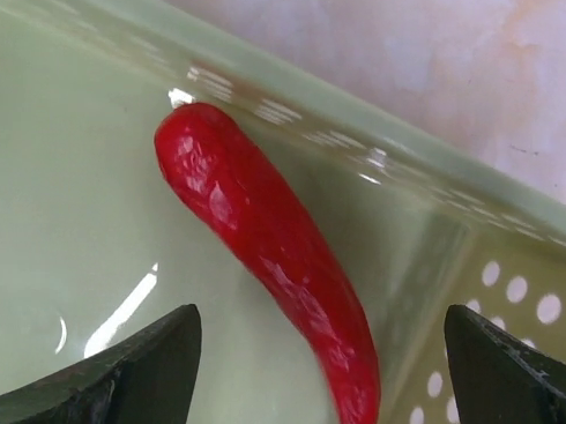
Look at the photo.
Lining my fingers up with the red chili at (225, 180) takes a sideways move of 1.0 in left.
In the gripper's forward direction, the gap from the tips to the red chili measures 0.9 in.
